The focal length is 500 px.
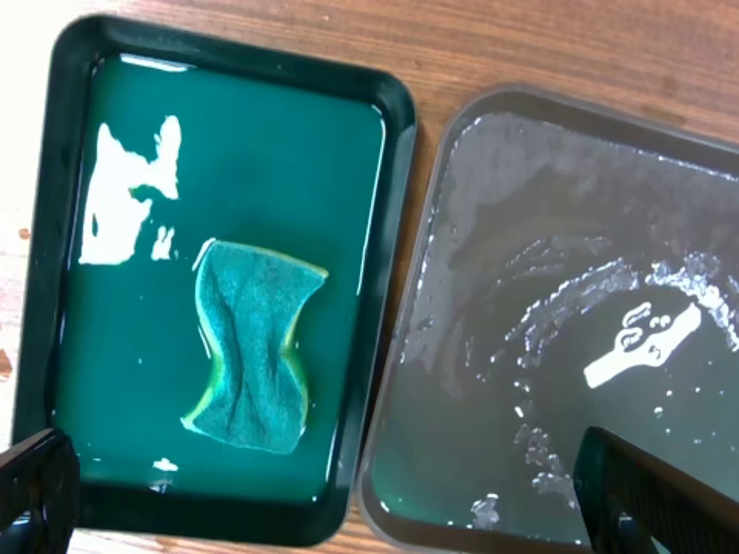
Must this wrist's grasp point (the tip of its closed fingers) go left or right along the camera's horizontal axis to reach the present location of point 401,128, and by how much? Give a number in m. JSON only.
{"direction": "right", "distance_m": 0.026}

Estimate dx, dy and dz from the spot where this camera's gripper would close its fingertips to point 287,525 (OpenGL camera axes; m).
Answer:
(-0.041, -0.116, -0.201)

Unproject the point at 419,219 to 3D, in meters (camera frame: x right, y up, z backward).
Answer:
(0.030, 0.035, -0.312)

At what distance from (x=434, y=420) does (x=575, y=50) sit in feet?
0.823

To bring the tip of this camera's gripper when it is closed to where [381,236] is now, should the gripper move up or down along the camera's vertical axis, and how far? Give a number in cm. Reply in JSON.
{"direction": "up", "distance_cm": 5.8}

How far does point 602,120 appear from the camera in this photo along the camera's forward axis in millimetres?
318

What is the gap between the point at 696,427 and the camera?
14.53 inches

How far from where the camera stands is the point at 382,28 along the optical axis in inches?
11.71

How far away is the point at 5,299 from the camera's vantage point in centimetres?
27.2

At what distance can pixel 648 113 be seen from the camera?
336 mm

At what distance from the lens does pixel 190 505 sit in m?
0.293

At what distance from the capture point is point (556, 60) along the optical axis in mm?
320

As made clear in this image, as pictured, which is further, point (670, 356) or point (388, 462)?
point (670, 356)

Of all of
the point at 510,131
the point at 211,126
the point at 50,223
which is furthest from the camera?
the point at 510,131

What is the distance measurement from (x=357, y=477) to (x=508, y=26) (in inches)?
11.53

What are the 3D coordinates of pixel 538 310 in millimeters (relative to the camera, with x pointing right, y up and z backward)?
(109, -22, -335)

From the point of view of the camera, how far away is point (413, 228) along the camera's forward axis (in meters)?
0.312

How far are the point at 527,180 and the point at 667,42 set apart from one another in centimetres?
12.8

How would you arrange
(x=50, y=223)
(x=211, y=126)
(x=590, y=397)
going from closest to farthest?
(x=50, y=223) < (x=211, y=126) < (x=590, y=397)

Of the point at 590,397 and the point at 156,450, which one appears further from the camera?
the point at 590,397

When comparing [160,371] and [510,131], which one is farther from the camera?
[510,131]

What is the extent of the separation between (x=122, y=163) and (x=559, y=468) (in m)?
0.343

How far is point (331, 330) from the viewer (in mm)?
308

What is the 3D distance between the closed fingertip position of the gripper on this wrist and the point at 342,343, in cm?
21.5

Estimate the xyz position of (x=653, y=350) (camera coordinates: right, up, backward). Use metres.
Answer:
(0.192, -0.050, -0.355)

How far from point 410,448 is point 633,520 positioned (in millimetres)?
259

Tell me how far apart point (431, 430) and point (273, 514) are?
0.372ft
